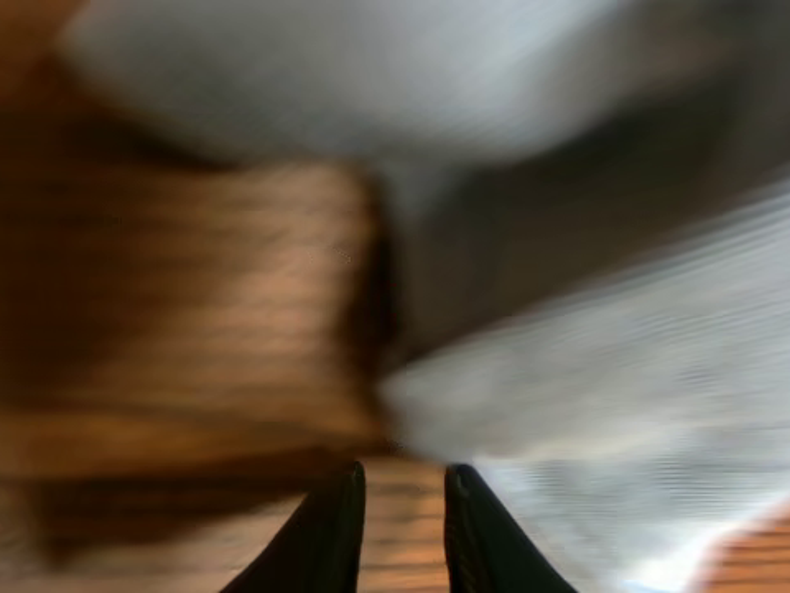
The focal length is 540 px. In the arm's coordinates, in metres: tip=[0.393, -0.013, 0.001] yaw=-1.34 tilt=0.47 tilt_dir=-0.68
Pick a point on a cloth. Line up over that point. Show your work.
Cloth: at (649, 158)
Spot straight below the gripper: (384, 461)
Error right in the picture ≈ 0.055 m
Error up in the picture ≈ 0.059 m
Picture right, in the arm's axes = (cos(yaw), sin(yaw)) = (cos(-1.34), sin(-1.34)) = (0.229, -0.973)
Picture up, in the arm's axes = (-sin(yaw), cos(yaw)) = (0.973, 0.229)
Move = error right * picture right + error up * picture up = 0.055 * (0.229, -0.973) + 0.059 * (0.973, 0.229) = (0.070, -0.040) m
Target = tip + move = (0.393, -0.013) + (0.070, -0.040) = (0.463, -0.053) m
Distance to move = sqrt(0.070^2 + (-0.040)^2) = 0.081 m
Lined up before the move (within 0.02 m)? 0.081 >= 0.02, so no
